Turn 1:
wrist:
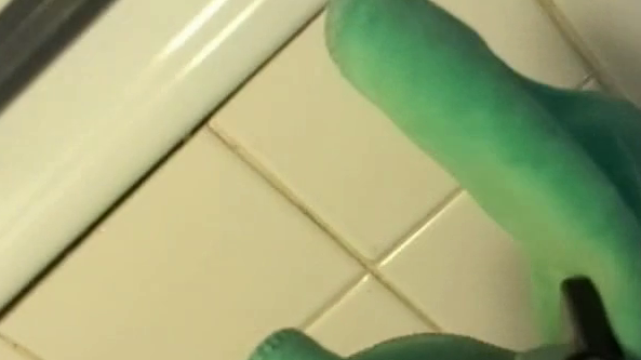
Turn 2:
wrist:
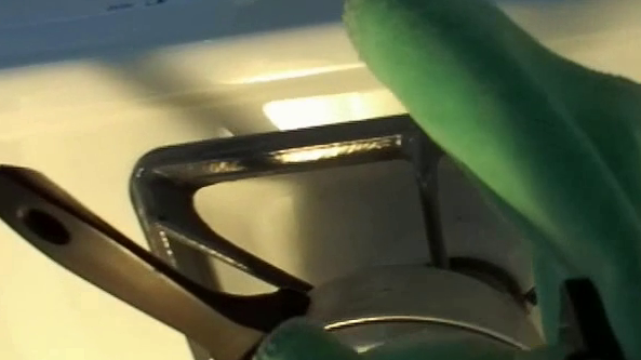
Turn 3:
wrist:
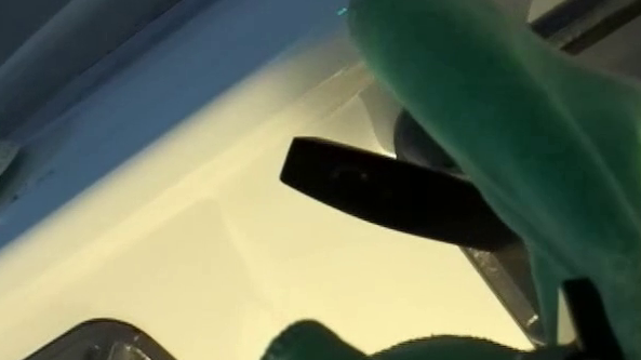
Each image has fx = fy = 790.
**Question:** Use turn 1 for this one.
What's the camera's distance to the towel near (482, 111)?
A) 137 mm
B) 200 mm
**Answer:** A

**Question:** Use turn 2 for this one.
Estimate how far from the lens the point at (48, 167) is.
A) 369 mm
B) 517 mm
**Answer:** A

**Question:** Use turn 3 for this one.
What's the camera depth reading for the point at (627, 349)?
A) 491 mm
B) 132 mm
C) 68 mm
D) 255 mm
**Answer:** B

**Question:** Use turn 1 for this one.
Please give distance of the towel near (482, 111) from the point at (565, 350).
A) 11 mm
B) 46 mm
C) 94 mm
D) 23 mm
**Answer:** B

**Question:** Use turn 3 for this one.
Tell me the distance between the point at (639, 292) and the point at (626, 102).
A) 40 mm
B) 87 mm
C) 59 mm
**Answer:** C

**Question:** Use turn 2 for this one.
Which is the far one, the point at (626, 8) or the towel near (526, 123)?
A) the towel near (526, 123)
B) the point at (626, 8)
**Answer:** B

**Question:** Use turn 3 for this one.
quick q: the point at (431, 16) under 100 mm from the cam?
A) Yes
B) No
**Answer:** B

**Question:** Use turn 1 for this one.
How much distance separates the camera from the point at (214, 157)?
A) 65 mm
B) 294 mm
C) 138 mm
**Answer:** B

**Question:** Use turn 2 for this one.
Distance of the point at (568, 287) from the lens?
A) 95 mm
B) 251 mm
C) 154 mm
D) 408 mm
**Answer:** C

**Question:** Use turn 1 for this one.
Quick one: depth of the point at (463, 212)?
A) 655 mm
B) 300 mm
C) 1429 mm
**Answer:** B

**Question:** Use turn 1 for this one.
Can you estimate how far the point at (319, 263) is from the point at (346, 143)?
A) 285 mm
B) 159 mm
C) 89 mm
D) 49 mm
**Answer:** D

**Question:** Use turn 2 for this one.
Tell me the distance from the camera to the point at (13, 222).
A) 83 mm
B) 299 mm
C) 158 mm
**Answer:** B

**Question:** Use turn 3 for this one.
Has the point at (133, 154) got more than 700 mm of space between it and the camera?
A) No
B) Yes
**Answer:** A

